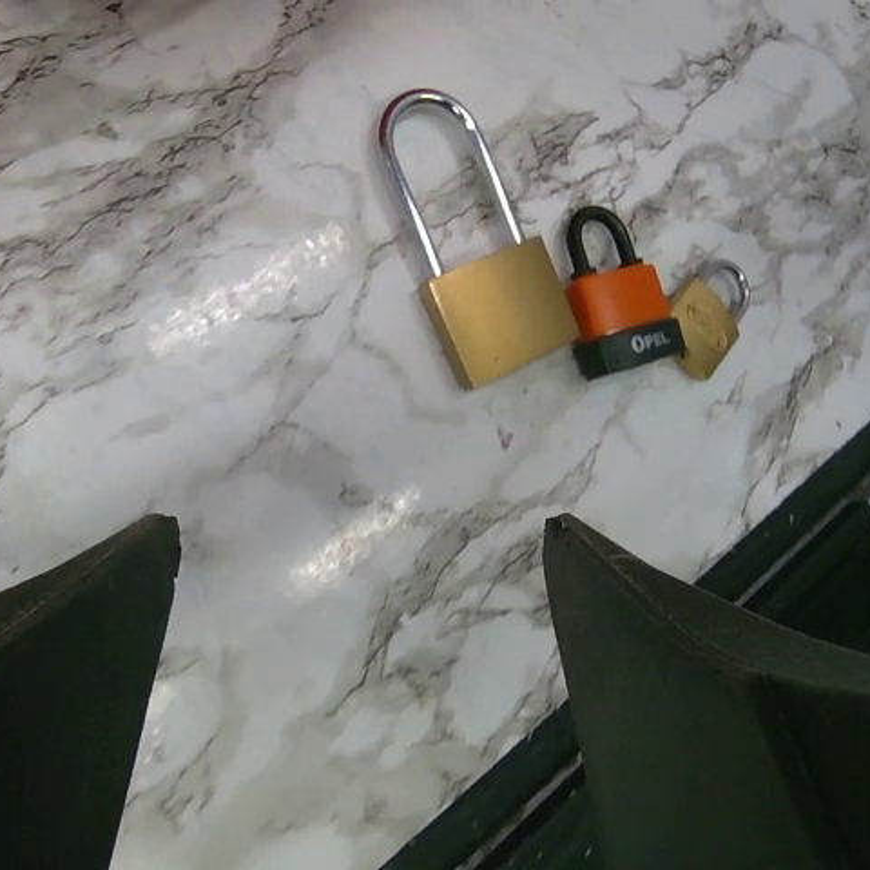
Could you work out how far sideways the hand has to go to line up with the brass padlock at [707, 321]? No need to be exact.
right by 15cm
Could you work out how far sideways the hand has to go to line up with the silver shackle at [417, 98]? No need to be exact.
right by 2cm
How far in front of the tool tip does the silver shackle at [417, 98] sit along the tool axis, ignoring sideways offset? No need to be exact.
20cm
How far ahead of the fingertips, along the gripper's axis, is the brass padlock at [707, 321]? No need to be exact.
17cm
